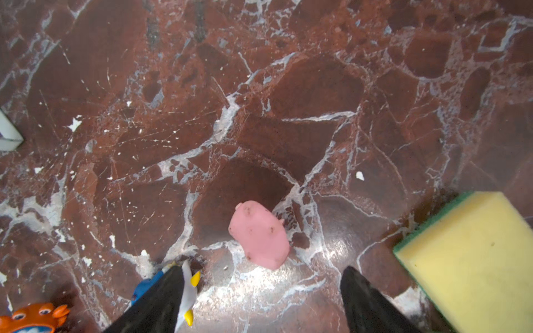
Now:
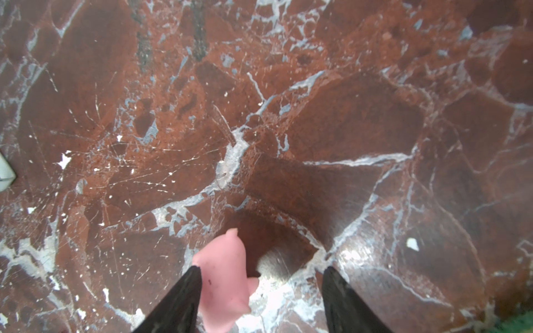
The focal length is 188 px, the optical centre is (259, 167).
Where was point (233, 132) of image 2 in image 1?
[227, 98]
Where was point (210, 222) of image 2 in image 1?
[208, 169]
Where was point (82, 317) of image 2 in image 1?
[88, 264]
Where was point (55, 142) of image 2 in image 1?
[66, 108]
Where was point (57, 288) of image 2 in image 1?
[62, 240]
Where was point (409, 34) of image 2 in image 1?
[352, 29]
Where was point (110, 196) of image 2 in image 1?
[119, 153]
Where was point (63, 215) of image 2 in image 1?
[72, 172]
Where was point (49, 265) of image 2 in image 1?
[55, 219]
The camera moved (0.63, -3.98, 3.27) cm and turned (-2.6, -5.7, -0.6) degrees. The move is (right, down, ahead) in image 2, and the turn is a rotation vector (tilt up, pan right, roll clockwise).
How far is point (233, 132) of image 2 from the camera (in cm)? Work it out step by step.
Match in image 1: (227, 98)
Lens distortion: small
Corrected for the turn = (227, 98) rotated by (2.6, 5.7, 0.6) degrees = (246, 89)
Shift in y = 89 - 132 = -43 px
Pixels from centre = 89 - 167 = -78 px
Depth = (focal length * move down - pixels from centre * move ahead) / shift = (188 * (-3.98) - (-78) * 3.27) / (-43) = (-748.24 - (-255.06)) / (-43) = -493.18 / (-43) = 11.5 cm
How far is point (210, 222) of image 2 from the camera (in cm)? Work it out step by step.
Match in image 1: (208, 169)
Lens distortion: small
Corrected for the turn = (208, 169) rotated by (2.6, 5.7, 0.6) degrees = (228, 160)
Shift in y = 160 - 222 = -62 px
Pixels from centre = 160 - 167 = -7 px
Depth = (focal length * move down - pixels from centre * move ahead) / shift = (188 * (-3.98) - (-7) * 3.27) / (-62) = (-748.24 - (-22.89)) / (-62) = -725.35 / (-62) = 11.7 cm
